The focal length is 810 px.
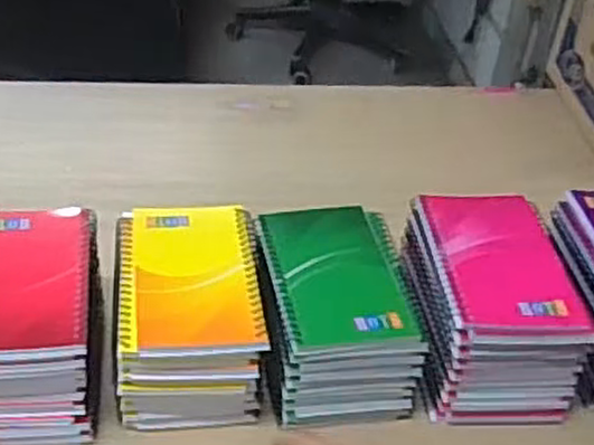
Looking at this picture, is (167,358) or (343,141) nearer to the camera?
(167,358)

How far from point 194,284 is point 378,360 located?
130 mm

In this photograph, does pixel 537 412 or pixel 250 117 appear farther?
pixel 250 117

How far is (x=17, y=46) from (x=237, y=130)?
1952mm

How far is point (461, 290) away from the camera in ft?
1.773

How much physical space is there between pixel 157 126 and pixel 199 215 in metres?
0.284

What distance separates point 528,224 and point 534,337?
0.095 meters

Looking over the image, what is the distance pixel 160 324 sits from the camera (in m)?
0.505

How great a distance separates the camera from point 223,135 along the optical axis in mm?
855

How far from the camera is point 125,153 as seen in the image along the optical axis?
837 millimetres

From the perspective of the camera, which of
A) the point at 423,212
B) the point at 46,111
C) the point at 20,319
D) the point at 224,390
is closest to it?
the point at 20,319

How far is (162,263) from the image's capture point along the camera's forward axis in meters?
0.547

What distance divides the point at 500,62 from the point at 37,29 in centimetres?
148.3

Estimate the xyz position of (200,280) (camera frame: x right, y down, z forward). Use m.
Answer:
(-0.064, 0.038, 0.537)

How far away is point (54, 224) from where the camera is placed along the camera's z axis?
563 millimetres

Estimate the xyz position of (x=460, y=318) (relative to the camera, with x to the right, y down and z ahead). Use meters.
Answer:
(0.102, 0.060, 0.523)

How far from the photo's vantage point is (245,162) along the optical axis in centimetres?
85.7

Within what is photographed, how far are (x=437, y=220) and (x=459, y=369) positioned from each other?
108 millimetres

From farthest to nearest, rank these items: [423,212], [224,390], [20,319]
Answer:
[423,212], [224,390], [20,319]

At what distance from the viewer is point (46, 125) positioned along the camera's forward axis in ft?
2.688

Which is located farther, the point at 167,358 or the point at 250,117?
the point at 250,117

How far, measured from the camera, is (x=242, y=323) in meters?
0.508

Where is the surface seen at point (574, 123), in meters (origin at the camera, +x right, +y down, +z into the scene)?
(0.296, -0.107, 0.888)
